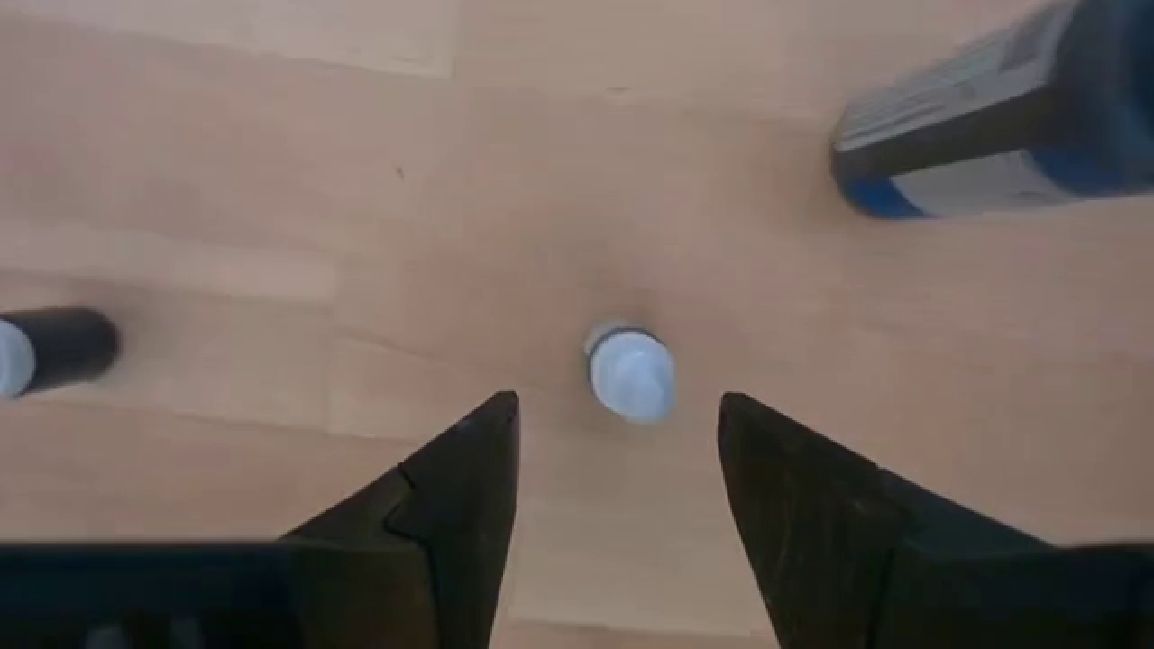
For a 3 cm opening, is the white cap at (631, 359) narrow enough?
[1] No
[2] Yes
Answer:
2
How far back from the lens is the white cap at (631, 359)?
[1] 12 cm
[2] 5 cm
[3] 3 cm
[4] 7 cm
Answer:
1
